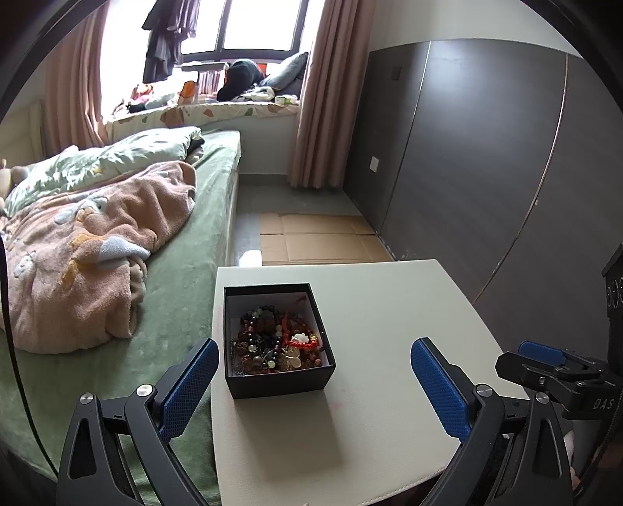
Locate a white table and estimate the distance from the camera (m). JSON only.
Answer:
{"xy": [389, 311], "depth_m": 0.353}

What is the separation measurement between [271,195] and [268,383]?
156.5 cm

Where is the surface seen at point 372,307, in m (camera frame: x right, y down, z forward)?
(0.090, 0.055, 0.355)

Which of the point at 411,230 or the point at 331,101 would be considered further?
the point at 331,101

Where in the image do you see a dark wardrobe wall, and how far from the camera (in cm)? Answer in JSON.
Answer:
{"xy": [486, 164], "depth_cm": 59.9}

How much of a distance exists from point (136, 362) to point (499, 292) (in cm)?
90.3

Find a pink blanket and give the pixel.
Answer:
(85, 249)

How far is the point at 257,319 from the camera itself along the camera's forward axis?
27.0 centimetres

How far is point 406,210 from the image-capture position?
109.4 cm

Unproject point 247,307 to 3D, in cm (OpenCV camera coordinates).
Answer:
(-8.1, 4.4, 28.4)

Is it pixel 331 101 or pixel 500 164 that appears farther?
pixel 331 101

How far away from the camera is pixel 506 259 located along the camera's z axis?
57.3 cm

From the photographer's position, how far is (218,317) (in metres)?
0.30

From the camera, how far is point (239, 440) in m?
0.19

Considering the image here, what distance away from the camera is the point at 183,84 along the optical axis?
111.8 cm

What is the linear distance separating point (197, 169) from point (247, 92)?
1.28 m

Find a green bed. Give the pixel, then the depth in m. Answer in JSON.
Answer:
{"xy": [175, 280], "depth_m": 0.331}

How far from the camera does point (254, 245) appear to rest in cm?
116.4

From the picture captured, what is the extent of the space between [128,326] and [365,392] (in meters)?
0.31

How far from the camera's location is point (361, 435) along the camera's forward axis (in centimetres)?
20.7

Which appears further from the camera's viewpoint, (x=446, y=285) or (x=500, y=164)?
(x=500, y=164)

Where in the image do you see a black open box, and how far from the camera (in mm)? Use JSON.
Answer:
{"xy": [278, 380], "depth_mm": 206}
